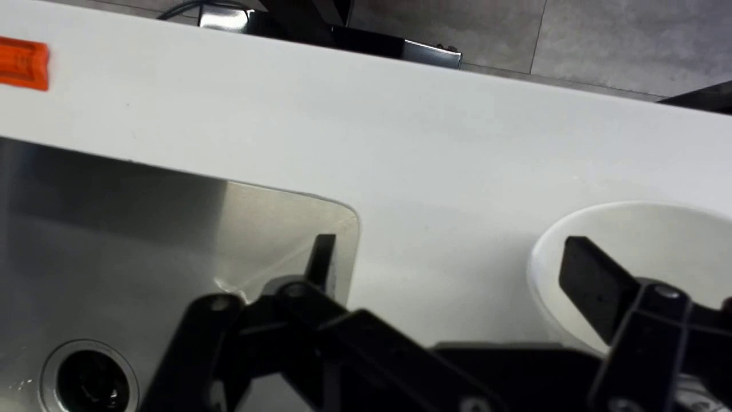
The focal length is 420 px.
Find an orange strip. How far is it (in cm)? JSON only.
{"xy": [22, 62], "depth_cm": 25.1}
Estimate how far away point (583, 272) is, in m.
0.145
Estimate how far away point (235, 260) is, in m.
0.431
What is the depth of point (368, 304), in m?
0.253
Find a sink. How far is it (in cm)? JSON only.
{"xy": [274, 229], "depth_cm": 42.1}
